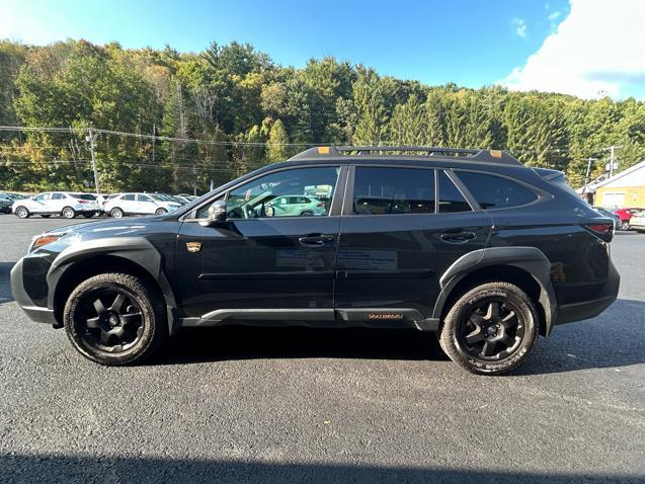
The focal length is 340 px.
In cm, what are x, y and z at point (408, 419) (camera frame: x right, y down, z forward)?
(59, 122, 236)

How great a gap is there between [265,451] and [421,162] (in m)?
2.52

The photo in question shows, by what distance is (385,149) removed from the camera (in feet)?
10.6

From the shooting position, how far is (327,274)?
2836 mm

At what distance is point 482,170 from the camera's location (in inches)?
119

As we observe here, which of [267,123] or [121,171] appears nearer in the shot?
[121,171]

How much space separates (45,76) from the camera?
1877 inches

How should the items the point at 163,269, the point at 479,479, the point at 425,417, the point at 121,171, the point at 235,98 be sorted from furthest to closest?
the point at 235,98 > the point at 121,171 > the point at 163,269 > the point at 425,417 > the point at 479,479

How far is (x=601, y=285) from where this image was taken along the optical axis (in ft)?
9.72

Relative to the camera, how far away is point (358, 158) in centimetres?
309

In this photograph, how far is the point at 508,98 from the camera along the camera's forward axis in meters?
71.3

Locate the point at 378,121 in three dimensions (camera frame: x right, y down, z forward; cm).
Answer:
(1128, -2455, 6948)

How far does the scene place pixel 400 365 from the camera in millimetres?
3105

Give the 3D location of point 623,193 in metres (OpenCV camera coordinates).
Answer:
(32.70, -5.24, 37.24)

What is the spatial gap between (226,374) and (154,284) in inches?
38.8

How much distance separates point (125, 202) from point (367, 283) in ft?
76.4

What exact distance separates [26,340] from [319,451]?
3232 mm

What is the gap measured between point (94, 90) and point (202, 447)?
52.2m

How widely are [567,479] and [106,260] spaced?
11.7 feet

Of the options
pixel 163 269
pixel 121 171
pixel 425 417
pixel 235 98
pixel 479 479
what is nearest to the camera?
pixel 479 479

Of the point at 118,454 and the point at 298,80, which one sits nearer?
the point at 118,454

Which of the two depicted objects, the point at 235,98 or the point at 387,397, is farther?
the point at 235,98

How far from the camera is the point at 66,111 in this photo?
4123 centimetres
